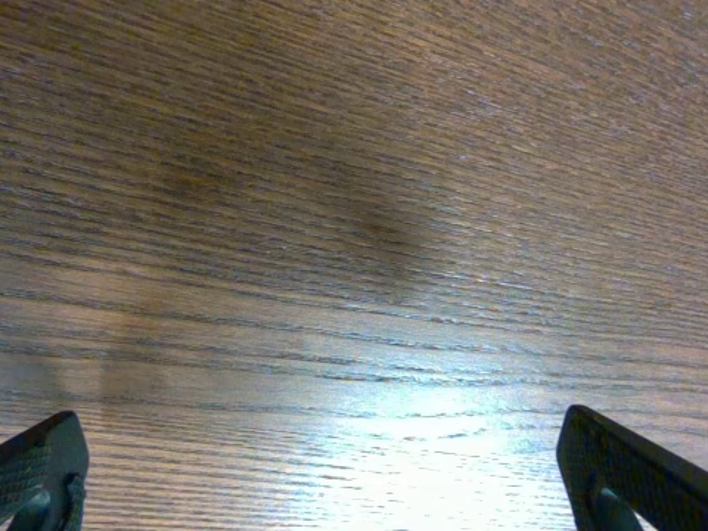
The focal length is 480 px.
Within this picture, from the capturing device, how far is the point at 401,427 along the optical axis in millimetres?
127

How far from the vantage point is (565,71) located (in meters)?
0.118

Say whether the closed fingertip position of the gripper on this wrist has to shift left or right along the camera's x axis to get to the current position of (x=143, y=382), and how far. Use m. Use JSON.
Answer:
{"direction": "left", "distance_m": 0.040}

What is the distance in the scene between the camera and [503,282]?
0.127 m

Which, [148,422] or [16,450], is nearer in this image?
[16,450]

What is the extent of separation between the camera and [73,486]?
88 millimetres

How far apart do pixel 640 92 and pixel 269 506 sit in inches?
5.61

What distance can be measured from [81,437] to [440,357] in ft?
0.277

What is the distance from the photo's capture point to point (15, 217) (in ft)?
0.291

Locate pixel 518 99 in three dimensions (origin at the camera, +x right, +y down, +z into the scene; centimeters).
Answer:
(3.9, -4.0, 11.6)

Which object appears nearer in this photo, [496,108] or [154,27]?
[154,27]

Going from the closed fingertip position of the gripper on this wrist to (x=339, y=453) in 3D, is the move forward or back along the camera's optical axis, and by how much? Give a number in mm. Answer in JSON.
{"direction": "forward", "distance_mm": 28}

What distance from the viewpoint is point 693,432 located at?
0.536ft

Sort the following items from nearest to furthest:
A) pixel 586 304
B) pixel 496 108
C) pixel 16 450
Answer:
pixel 16 450 → pixel 496 108 → pixel 586 304

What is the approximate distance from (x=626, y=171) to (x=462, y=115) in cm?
5.1

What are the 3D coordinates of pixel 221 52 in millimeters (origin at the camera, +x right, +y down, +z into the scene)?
(-26, -43, 94)

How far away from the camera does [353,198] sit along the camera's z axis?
0.358 ft

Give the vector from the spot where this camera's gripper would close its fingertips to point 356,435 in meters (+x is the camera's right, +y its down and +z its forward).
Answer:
(0.007, 0.010, 0.029)

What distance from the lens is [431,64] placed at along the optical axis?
0.353 ft

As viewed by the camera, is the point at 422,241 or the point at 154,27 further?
the point at 422,241

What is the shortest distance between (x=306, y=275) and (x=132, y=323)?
39 millimetres

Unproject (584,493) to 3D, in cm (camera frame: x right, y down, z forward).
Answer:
(4.2, 4.1, 8.9)

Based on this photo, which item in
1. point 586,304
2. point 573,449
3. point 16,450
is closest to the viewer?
point 16,450

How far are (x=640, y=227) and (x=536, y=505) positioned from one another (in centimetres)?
8.8

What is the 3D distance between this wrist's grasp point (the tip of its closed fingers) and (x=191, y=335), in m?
0.036

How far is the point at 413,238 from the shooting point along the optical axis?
11.6 cm

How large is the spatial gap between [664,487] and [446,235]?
66 millimetres
